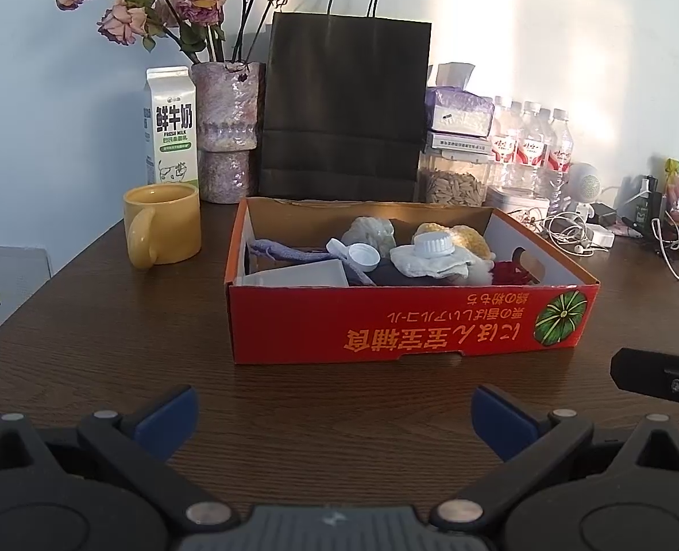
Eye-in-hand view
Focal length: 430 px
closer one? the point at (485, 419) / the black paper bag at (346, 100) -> point at (485, 419)
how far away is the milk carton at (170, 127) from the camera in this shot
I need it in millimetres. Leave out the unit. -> 590
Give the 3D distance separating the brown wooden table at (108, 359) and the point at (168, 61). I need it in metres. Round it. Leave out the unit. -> 0.63
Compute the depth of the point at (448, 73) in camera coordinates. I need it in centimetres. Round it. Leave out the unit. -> 66
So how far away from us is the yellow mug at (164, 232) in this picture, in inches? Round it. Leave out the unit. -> 18
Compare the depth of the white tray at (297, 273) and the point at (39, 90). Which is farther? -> point at (39, 90)
